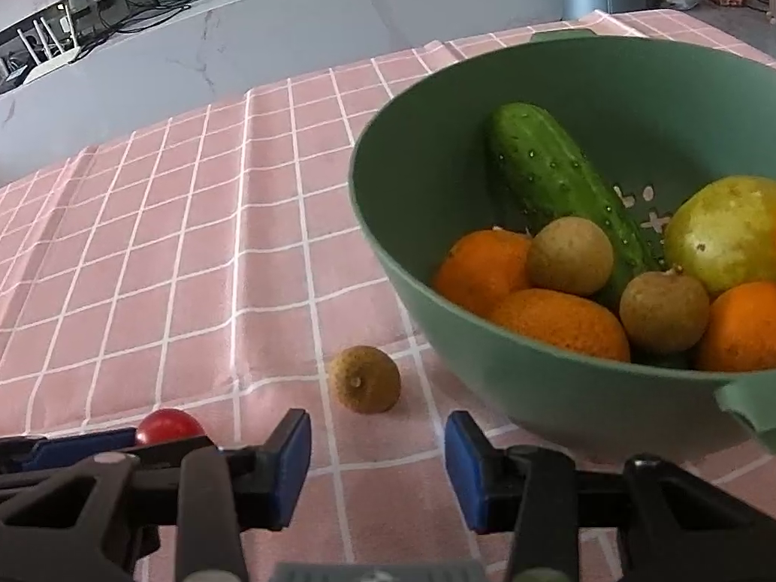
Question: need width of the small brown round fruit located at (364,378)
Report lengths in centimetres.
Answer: About 2.5 cm

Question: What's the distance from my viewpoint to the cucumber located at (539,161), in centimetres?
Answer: About 20.0 cm

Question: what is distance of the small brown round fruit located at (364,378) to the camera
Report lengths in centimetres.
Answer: About 19.0 cm

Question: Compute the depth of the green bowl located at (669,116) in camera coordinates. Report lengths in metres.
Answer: About 0.224 m

